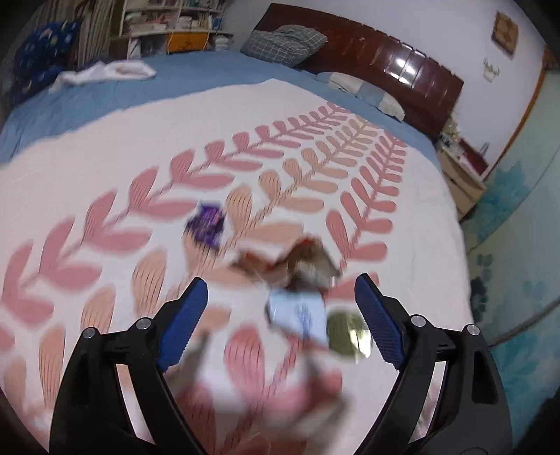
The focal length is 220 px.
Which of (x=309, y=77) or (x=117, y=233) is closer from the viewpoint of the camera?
(x=117, y=233)

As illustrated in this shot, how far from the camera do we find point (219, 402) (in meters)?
0.120

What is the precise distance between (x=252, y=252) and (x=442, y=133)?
1.730 meters

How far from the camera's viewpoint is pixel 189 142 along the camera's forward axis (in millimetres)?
340

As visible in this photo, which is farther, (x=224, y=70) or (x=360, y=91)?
(x=360, y=91)

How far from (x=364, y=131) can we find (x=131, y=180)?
2.209 ft

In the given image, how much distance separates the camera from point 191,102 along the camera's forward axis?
467mm

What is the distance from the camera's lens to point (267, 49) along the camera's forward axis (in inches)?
46.21

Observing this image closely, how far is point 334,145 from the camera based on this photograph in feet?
1.626

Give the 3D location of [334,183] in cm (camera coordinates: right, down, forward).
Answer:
(9.9, -7.5, 37.5)

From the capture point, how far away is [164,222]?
0.728 feet

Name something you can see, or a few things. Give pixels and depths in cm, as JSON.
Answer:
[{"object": "dark wooden headboard", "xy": [368, 53], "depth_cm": 116.0}, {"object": "bed", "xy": [105, 147], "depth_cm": 27.2}, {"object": "light blue wrapper", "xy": [298, 313], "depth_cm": 19.1}]

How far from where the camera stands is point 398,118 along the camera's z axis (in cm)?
105.4

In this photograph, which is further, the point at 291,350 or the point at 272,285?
the point at 272,285

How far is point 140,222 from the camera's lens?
0.211 metres

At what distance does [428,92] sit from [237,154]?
165.3 cm

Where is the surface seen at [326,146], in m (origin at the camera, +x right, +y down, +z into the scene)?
(0.109, -0.185, 0.474)

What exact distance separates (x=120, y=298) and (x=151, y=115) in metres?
0.416
